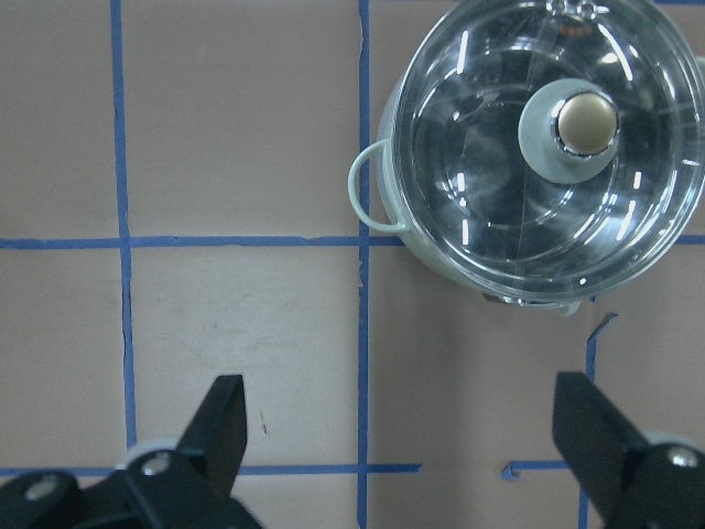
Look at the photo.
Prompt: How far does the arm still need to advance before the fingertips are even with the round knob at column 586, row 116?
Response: 18.9 cm

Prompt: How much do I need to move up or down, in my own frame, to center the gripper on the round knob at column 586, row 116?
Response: 9.4 cm up

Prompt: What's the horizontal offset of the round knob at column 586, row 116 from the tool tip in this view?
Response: 12.5 cm to the right

